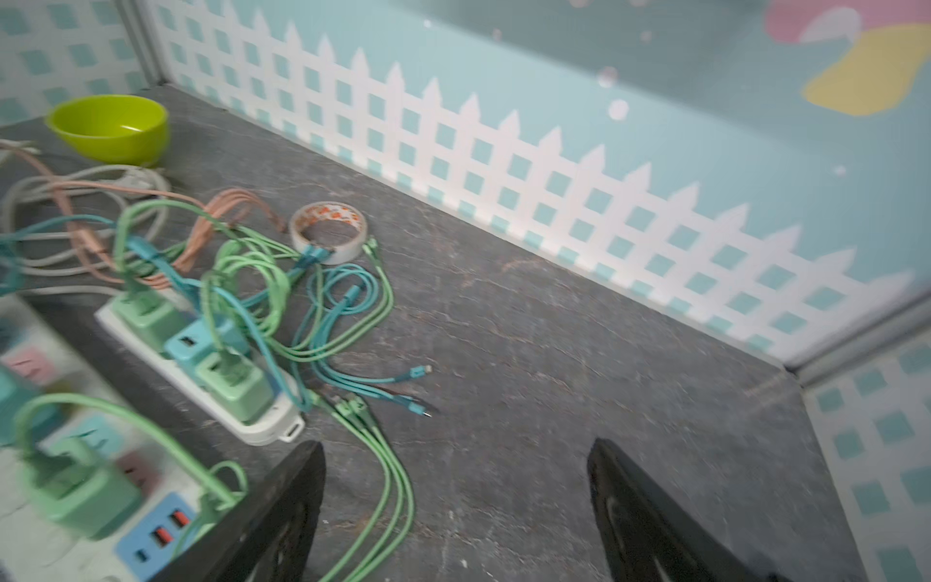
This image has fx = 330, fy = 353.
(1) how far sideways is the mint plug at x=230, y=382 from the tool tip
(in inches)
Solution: 6.2 to the left
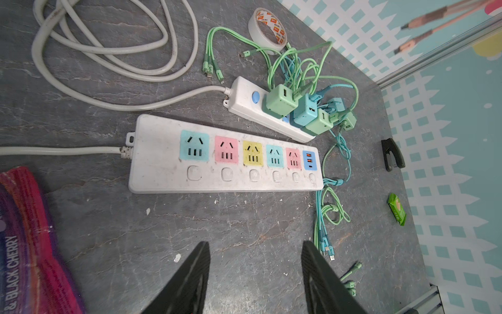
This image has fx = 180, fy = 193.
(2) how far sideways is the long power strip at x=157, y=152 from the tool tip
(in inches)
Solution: 4.0 to the left
